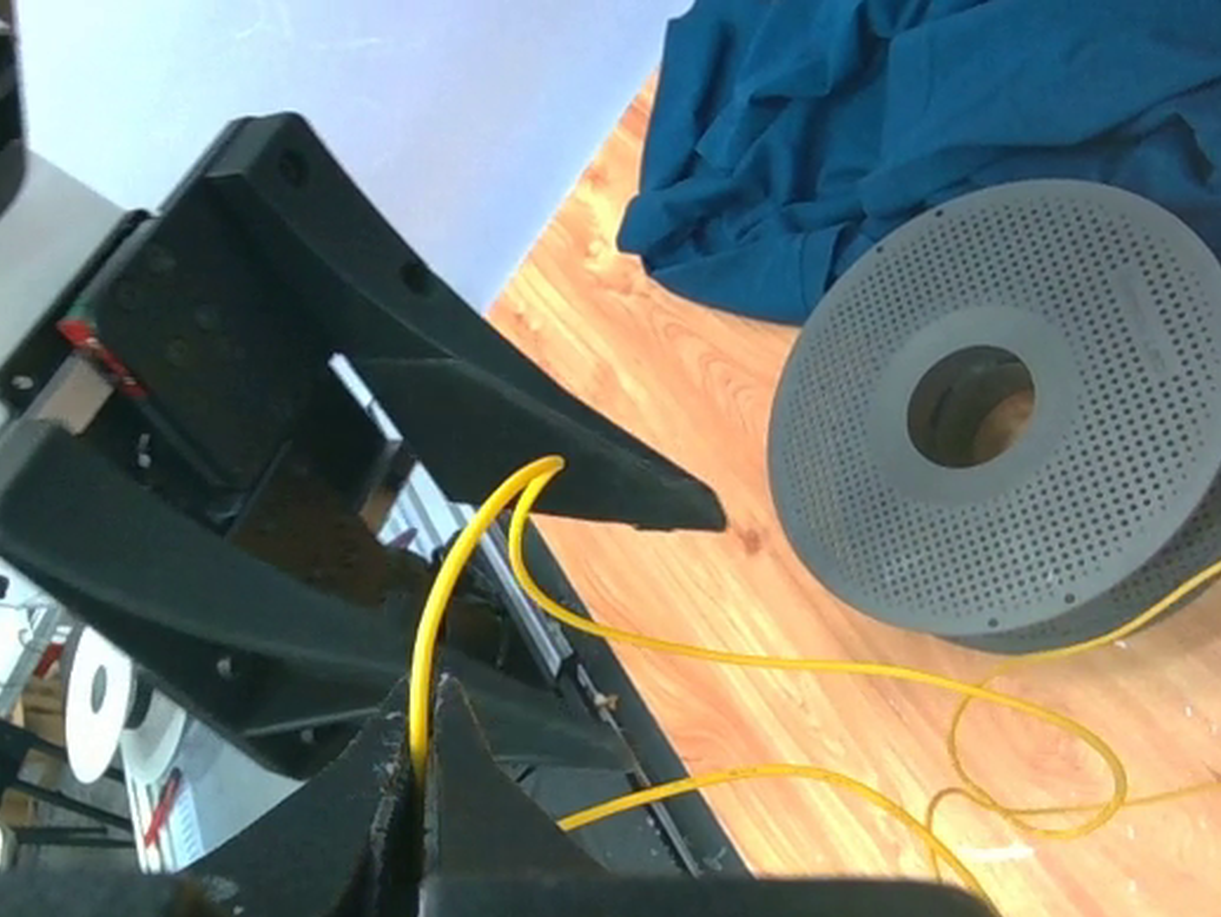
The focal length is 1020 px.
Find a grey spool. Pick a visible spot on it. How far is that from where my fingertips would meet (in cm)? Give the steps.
Where the fingertips would meet: at (430, 693), depth: about 14.9 cm
Grey spool: at (1045, 293), depth: about 41.7 cm
Ahead = object depth - fingertip depth = 41.7 - 14.9 = 26.8 cm
Right of the fingertips: about 24.4 cm
Down from the fingertips: about -13.0 cm
Distance = sqrt(ahead^2 + right^2 + down^2) = sqrt(26.8^2 + 24.4^2 + (-13.0)^2) = 38.5 cm
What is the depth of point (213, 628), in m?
0.174
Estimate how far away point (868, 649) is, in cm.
51.9
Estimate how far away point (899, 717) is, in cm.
49.8
